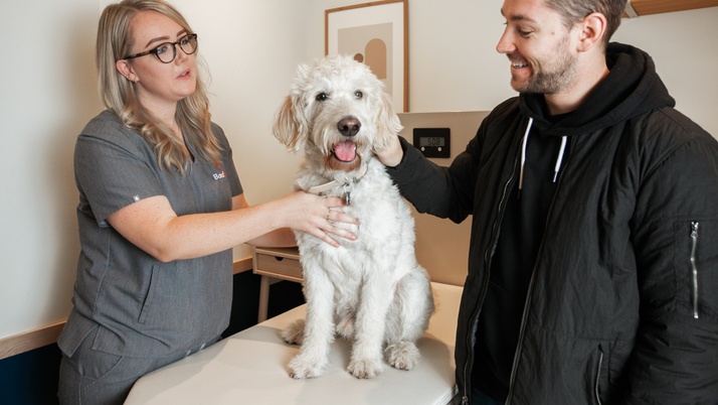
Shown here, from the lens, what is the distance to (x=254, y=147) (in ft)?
10.2

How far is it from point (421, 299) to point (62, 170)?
152cm

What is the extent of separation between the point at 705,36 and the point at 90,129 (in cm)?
249

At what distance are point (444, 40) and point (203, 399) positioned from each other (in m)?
2.36

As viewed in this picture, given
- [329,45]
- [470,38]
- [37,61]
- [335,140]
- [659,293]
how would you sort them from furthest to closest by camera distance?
1. [329,45]
2. [470,38]
3. [37,61]
4. [335,140]
5. [659,293]

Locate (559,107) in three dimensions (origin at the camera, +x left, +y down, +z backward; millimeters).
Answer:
(-481, -228, -1224)

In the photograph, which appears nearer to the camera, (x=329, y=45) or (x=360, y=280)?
(x=360, y=280)

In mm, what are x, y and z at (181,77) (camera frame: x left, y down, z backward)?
(536, -378, -1540)

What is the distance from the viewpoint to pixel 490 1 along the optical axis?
2.78 metres

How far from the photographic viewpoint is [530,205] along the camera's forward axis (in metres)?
1.21

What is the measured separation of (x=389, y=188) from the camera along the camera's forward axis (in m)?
1.54

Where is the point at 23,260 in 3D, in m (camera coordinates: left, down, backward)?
(1.30, 0.22, -1.97)

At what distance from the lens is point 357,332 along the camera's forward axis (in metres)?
1.50

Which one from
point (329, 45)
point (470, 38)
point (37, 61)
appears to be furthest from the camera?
point (329, 45)

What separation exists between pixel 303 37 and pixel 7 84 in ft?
6.51

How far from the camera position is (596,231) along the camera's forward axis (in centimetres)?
106

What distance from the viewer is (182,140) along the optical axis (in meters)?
1.61

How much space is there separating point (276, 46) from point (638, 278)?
270cm

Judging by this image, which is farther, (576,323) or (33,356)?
(33,356)

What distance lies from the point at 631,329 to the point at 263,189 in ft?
8.02

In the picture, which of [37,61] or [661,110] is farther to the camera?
[37,61]

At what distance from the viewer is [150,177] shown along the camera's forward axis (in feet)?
4.61

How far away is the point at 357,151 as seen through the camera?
57.9 inches
